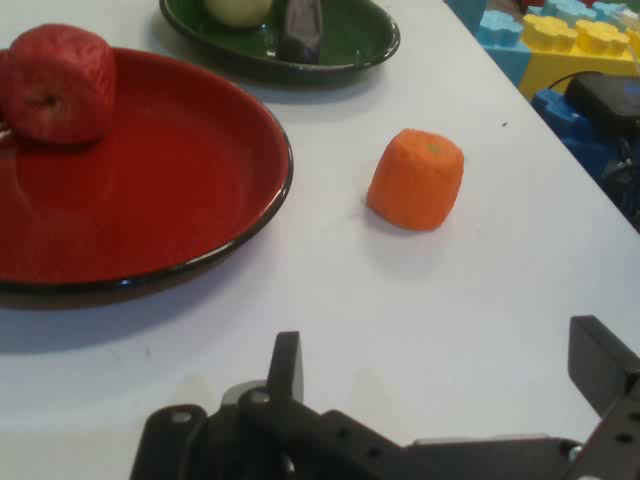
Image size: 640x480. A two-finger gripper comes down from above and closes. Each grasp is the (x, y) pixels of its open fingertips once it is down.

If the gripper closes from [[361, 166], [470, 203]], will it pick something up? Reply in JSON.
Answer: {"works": true}

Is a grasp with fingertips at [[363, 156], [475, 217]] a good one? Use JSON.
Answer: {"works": true}

